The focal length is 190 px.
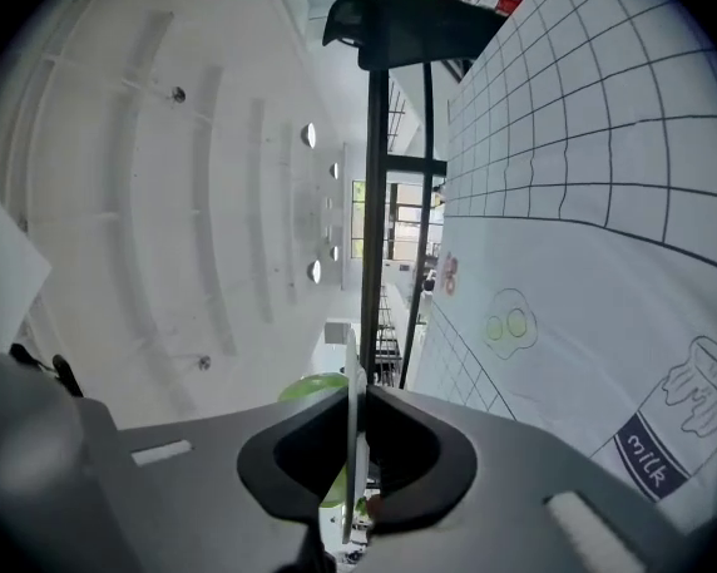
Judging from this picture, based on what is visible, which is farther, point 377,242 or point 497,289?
point 377,242

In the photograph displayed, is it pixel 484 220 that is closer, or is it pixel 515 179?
pixel 515 179

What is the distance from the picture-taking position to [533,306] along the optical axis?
22.2 cm

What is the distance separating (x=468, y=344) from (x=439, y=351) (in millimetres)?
183

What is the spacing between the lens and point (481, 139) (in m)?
0.33

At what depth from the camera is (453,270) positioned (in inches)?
20.43

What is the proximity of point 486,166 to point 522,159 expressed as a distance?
11.8 cm

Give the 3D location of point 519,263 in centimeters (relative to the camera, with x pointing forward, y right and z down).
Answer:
(25.6, 26.6, -3.9)

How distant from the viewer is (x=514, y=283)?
10.51 inches

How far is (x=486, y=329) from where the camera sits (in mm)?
338

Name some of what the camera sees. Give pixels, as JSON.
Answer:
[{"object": "thin white plate", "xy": [352, 405]}, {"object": "green vegetable", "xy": [315, 388]}]

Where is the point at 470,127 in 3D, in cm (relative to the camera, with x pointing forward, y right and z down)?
(36.9, 29.1, -42.2)

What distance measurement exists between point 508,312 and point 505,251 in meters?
0.11

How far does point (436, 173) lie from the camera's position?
617mm

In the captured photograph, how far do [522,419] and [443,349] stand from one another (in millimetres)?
346

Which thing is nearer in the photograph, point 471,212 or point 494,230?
point 494,230

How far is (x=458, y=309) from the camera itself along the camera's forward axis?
473 mm

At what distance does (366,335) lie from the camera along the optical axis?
2.719 feet
